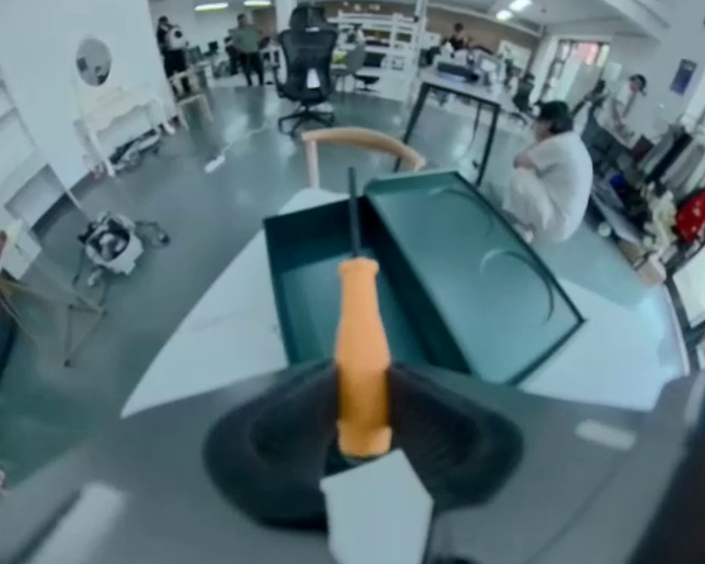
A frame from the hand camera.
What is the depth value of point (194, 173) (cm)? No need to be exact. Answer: Around 155 cm.
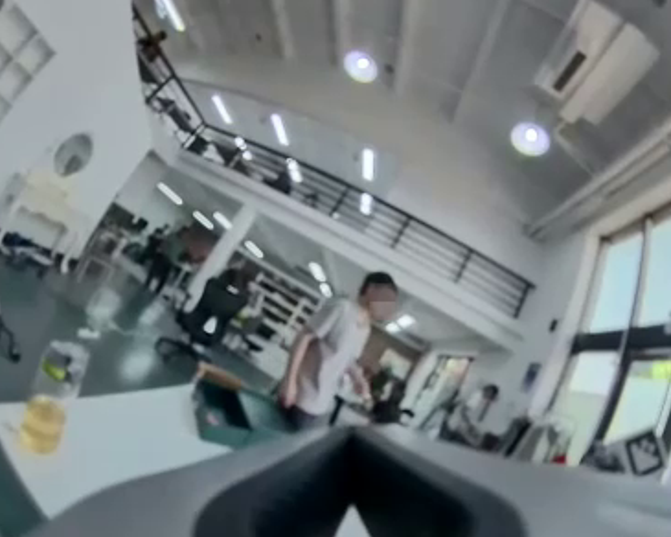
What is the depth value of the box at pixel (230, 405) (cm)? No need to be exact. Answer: Around 77 cm.
